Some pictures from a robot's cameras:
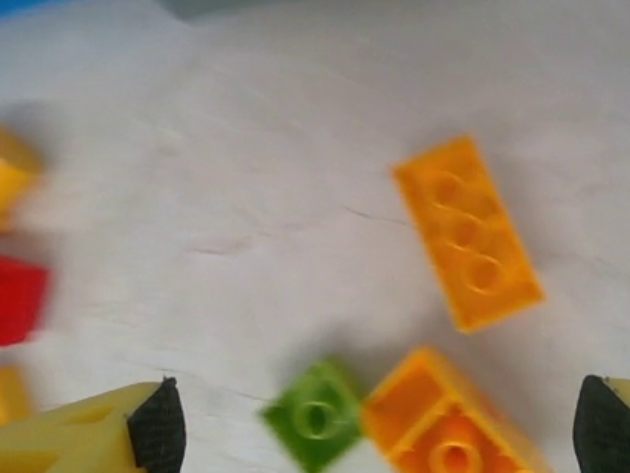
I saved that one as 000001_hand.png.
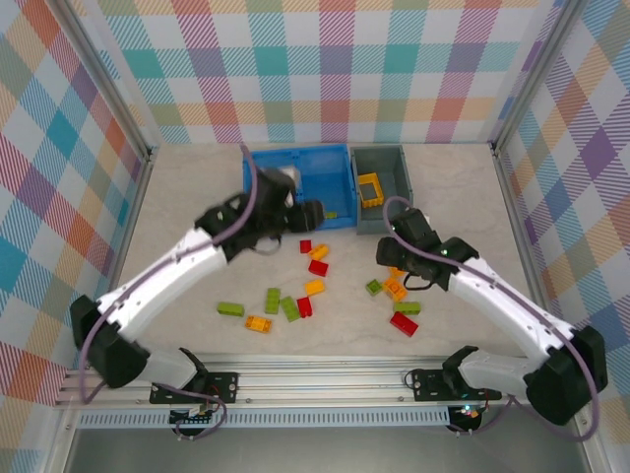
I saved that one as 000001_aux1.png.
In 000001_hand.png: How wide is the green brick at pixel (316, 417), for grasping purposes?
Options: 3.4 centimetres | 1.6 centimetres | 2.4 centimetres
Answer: 3.4 centimetres
